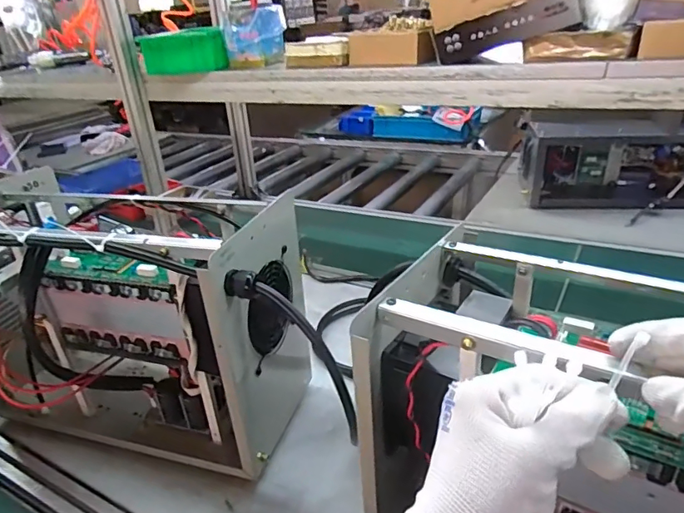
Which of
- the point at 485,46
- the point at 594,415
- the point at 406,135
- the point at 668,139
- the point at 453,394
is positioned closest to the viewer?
the point at 594,415

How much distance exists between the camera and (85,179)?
1715mm

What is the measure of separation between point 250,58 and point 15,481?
866 mm

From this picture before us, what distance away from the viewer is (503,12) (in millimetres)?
766

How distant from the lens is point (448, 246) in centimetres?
45.6

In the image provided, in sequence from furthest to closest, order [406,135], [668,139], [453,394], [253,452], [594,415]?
1. [406,135]
2. [668,139]
3. [253,452]
4. [453,394]
5. [594,415]

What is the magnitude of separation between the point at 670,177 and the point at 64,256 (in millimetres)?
1378

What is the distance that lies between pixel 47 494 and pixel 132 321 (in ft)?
0.825

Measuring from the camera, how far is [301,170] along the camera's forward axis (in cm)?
201.3

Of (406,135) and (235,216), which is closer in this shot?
(235,216)

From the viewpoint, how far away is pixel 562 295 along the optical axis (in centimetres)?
96.0

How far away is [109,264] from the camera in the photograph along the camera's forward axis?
1.906 feet

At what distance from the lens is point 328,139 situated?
7.336ft

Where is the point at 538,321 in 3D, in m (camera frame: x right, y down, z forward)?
(0.146, 0.049, 0.380)

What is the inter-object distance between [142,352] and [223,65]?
2.337 ft

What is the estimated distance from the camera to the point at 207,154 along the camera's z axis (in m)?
2.444

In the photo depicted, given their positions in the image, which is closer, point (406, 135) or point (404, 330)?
point (404, 330)

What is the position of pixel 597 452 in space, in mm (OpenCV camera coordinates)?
(135, 104, 265)

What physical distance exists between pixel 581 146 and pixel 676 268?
397 millimetres

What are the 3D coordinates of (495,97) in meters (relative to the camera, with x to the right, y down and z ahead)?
(0.236, -0.244, 0.819)

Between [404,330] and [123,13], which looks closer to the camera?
[404,330]

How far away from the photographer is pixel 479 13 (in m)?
0.774

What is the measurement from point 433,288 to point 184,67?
0.926m
